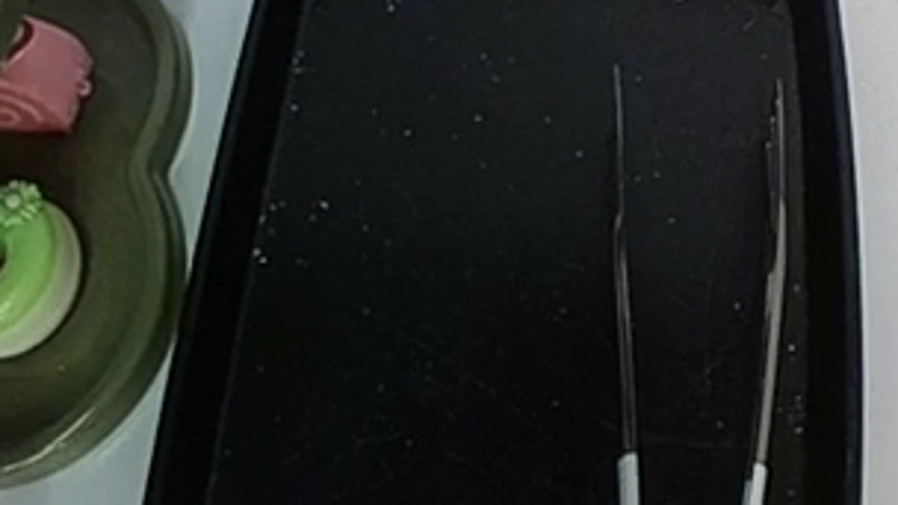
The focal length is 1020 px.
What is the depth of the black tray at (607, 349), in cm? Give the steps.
Real size ~ 24.0 cm
Edges: (187, 311), (858, 373)
Apparent size = sqrt((858 - 187)**2 + (373 - 311)**2) = 674 px
Distance from the camera = focal length * real size / apparent size = 1020 * 24.0 / 674 = 36.3 cm
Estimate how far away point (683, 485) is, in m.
0.335
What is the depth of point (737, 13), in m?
0.400
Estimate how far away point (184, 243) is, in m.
0.404
